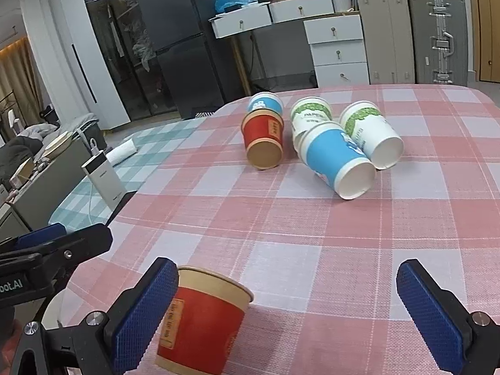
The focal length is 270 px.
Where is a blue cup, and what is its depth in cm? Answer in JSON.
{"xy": [266, 99], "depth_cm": 47.7}
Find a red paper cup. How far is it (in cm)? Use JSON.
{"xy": [201, 322], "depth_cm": 16.9}
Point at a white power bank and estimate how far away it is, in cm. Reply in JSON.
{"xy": [98, 168], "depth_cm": 54.4}
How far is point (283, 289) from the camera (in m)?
0.24
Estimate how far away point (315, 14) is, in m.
1.36
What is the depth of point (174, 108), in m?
2.24
